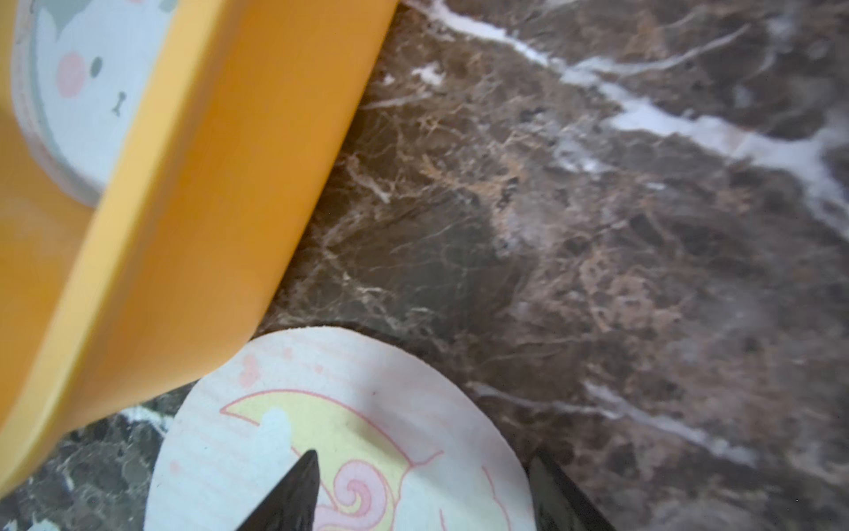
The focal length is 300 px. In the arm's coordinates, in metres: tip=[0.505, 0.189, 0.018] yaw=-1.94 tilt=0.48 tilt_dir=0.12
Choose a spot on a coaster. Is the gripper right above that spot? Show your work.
Coaster: at (420, 465)
Where the gripper would land: (443, 416)
Offset right in the image ≈ -0.009 m
Offset up in the image ≈ -0.018 m
Image right, in the arm's axes = (cos(yaw), sin(yaw)) = (cos(-1.94), sin(-1.94)) = (-0.361, -0.933)
Image up, in the arm's axes = (-sin(yaw), cos(yaw)) = (0.933, -0.361)
Move = offset right * image right + offset up * image up = -0.009 * (-0.361, -0.933) + (-0.018) * (0.933, -0.361) = (-0.014, 0.015) m
Target = tip + move = (0.505, 0.189) + (-0.014, 0.015) = (0.491, 0.204) m
Length of the move = sqrt((-0.014)^2 + 0.015^2) = 0.021 m
Lined up (within 0.02 m)? 0.021 >= 0.02, so no
